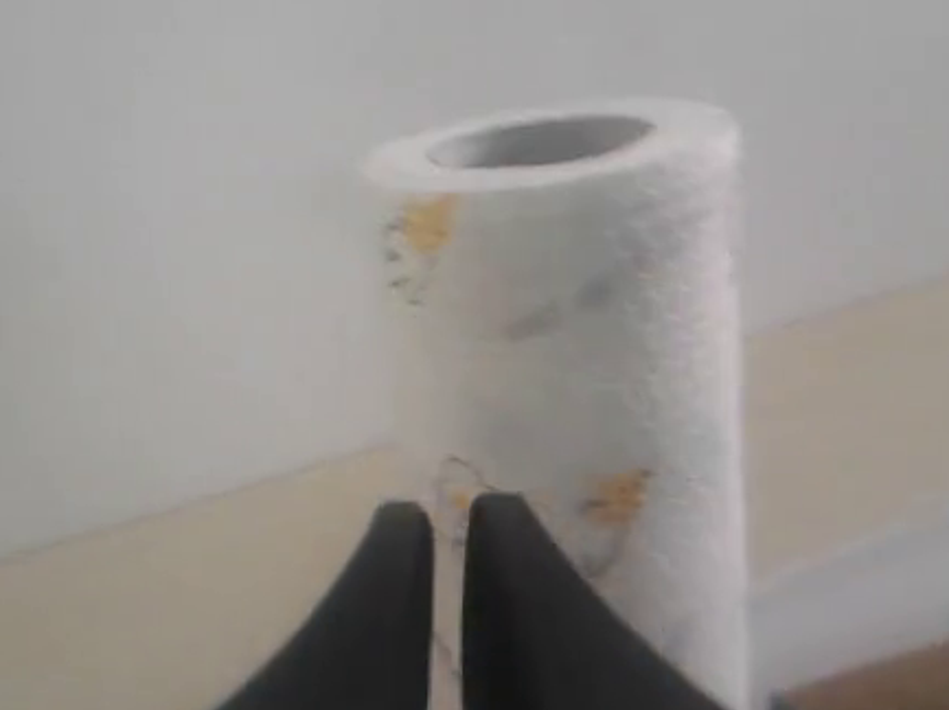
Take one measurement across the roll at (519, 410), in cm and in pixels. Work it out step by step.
Physical size ≈ 7.6 cm
Edge pixels: (397, 413), (742, 406)
Apparent size = √((742 - 397)² + (413 - 406)²) = 345 px
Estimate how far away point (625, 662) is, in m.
0.08
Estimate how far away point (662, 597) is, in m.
0.24
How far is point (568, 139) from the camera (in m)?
0.24
